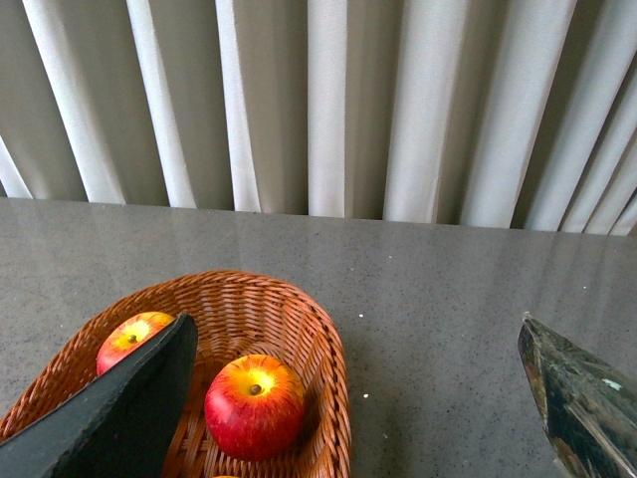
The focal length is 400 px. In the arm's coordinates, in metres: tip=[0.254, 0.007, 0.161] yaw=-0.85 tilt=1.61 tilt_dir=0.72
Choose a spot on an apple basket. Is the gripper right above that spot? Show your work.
Apple basket: at (246, 313)
Where the gripper would land: below the picture
Offset right in the picture ≈ -0.077 m
Offset up in the picture ≈ 0.252 m
Picture right, in the arm's axes = (cos(yaw), sin(yaw)) = (cos(-0.85), sin(-0.85)) = (0.660, -0.751)
Picture up, in the arm's axes = (-sin(yaw), cos(yaw)) = (0.751, 0.660)
Move = offset right × picture right + offset up × picture up = -0.077 × (0.660, -0.751) + 0.252 × (0.751, 0.660) = (0.138, 0.224) m
New position = tip + move = (0.254, 0.007) + (0.138, 0.224) = (0.392, 0.231) m
Length of the move = √(0.138² + 0.224²) = 0.263 m
Lined up (within 0.02 m)? 0.263 ≥ 0.02, so no
